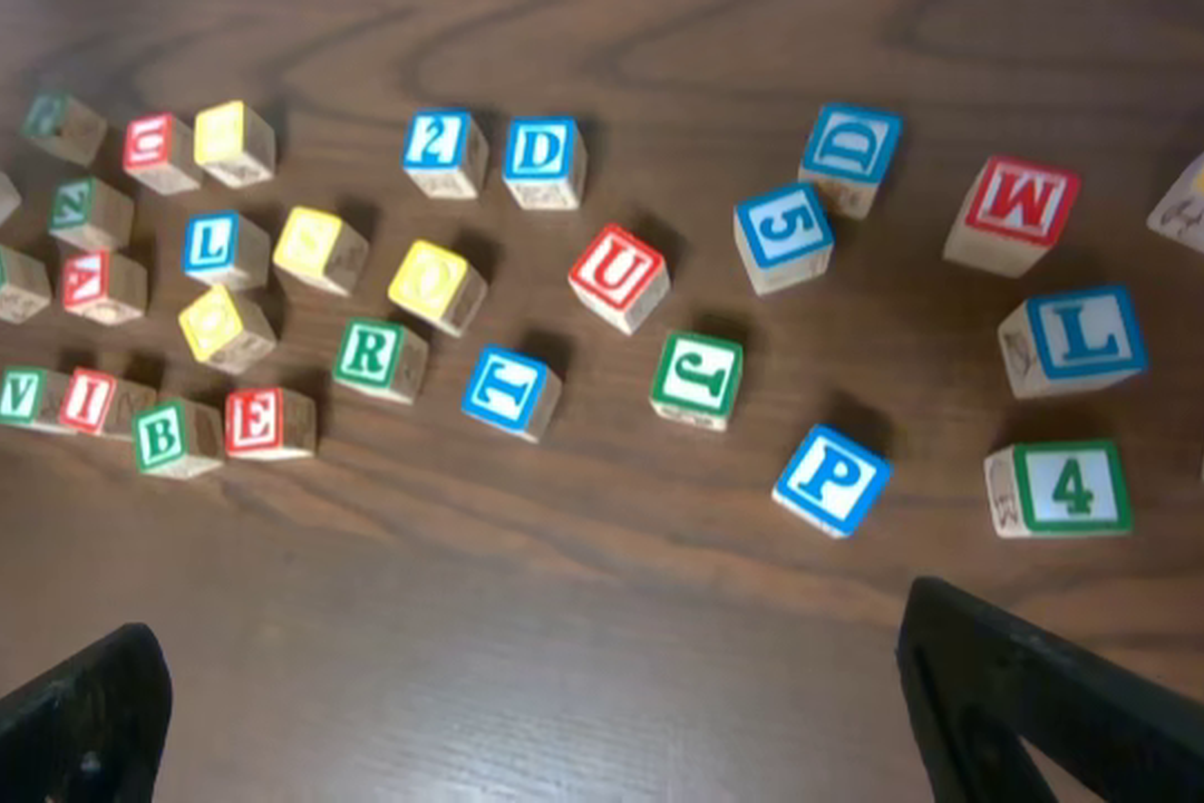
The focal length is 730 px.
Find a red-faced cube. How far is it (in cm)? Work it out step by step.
Pixel: (620, 271)
Opposite edges: (595, 312), (646, 245)
Size in the image = √((646 - 595)² + (312 - 245)²) = 84 px
Actual size ≈ 3.5 cm
Distance from the camera = focal length × actual size / size in the image = 730 × 3.5 / 84 = 30.4 cm
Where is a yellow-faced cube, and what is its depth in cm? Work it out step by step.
Pixel: (438, 286)
Opposite edges: (403, 266), (476, 307)
Size in the image = √((476 - 403)² + (307 - 266)²) = 84 px
Actual size ≈ 3.9 cm
Distance from the camera = focal length × actual size / size in the image = 730 × 3.9 / 84 = 33.9 cm
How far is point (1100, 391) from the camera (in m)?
0.27
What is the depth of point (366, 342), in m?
0.33
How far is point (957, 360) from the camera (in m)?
0.28
